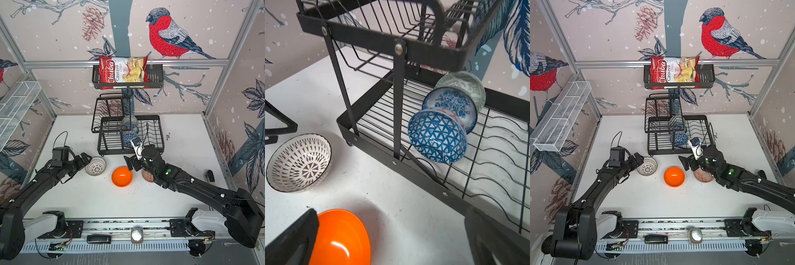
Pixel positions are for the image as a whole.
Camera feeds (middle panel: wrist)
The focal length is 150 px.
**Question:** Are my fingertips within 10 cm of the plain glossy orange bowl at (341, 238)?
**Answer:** No.

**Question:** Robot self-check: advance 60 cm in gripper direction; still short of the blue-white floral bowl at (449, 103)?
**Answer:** No.

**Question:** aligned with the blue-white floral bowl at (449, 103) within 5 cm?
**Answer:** No.

